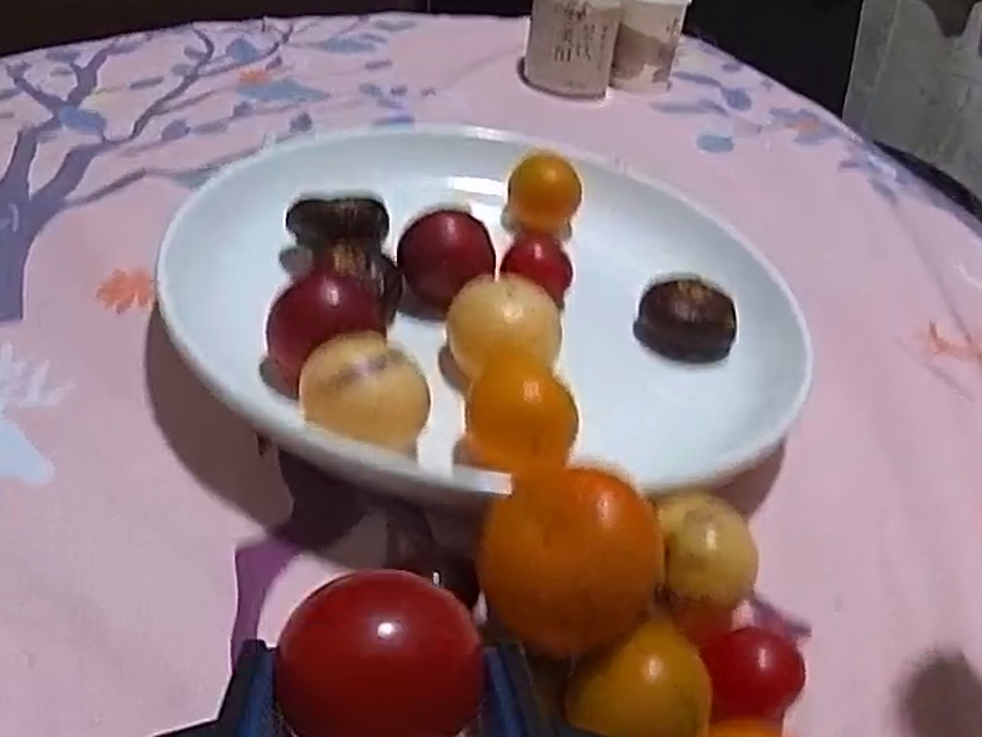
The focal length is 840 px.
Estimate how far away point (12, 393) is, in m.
0.293
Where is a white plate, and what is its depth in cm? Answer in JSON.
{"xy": [663, 422], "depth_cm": 29.2}
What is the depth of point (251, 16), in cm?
124.3
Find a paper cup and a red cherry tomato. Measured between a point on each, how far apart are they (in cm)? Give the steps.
Paper cup: pixel (656, 6), depth ≈ 53.2 cm
Red cherry tomato: pixel (377, 660), depth ≈ 10.8 cm
Gap across the image ≈ 42.2 cm
Depth gap = 53.2 - 10.8 = 42.4 cm
Straight-line distance = √(gap across the image² + depth gap²) = √(42.2² + 42.4²) = 59.8 cm
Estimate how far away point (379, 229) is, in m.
0.330
